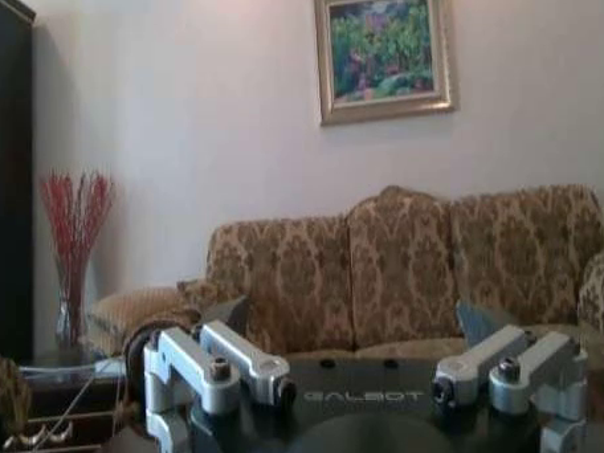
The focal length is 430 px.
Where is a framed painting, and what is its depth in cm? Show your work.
Position in the image: (383, 49)
Edges: (319, 54), (448, 45)
Size in the image = √((448 − 319)² + (54 − 45)²) = 129 px
Actual size ≈ 79.7 cm
Distance from the camera = focal length × actual size ÷ size in the image = 430 × 79.7 ÷ 129 = 265.7 cm
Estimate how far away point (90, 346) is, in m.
2.167
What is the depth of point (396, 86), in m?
2.648
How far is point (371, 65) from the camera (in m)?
2.660
